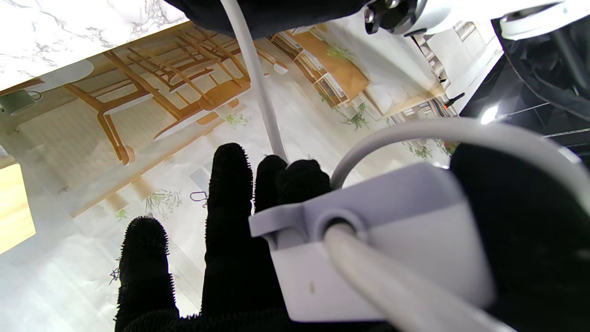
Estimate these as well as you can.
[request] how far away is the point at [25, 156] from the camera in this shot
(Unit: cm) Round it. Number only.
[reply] 52
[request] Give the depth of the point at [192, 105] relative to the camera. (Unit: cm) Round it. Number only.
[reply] 70
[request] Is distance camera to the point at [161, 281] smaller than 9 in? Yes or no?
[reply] Yes
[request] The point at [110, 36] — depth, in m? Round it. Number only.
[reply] 0.39
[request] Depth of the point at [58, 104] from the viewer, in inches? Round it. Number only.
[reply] 23
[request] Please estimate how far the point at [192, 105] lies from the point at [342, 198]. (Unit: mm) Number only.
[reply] 714
